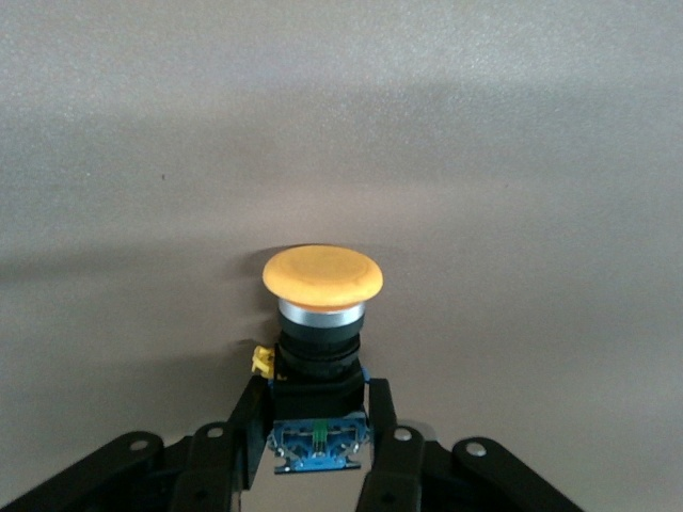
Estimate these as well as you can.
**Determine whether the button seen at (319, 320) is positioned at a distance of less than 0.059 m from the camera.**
no

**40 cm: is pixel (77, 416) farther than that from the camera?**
no

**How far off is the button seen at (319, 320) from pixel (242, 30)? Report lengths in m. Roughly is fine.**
0.09 m

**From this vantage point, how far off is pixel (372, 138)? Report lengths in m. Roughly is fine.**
0.14 m

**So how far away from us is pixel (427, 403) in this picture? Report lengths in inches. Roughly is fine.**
7 in

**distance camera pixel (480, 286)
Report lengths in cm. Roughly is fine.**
17 cm

